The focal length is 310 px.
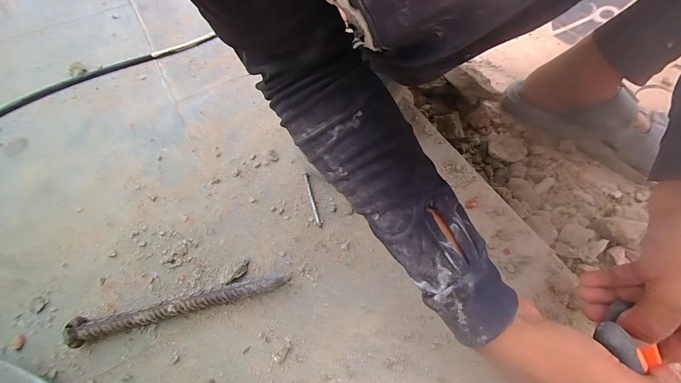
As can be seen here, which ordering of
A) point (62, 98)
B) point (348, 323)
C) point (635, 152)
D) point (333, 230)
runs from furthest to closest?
point (62, 98), point (635, 152), point (333, 230), point (348, 323)

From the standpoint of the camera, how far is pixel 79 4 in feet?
2.14

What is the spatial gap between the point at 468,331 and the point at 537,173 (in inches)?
12.34

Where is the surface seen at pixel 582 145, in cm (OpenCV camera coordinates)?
(34.7, -6.5, 44.1)

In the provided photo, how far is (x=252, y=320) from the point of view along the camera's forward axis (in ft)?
1.00

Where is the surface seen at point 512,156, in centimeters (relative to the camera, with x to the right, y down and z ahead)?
(22.9, -4.6, 41.0)

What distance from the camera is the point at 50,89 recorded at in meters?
0.47

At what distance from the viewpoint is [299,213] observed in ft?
1.18

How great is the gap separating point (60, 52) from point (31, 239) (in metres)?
0.34

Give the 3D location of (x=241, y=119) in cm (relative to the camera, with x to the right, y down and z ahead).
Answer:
(-13.8, -10.1, 43.2)

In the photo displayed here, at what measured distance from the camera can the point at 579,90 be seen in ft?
1.38

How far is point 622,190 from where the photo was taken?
1.325 ft

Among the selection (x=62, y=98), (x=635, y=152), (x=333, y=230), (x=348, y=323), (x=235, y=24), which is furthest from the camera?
(x=62, y=98)

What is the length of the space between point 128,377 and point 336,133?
0.29 metres

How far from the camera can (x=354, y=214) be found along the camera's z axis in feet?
1.17

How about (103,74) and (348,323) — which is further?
(103,74)

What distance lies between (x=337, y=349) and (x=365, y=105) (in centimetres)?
22.2

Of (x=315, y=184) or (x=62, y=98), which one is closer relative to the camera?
(x=315, y=184)

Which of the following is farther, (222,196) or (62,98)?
(62,98)

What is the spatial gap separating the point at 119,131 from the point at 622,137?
670mm

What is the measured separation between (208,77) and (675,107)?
0.51 m

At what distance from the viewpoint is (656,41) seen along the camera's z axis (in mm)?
333

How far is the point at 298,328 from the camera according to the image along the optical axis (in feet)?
0.97
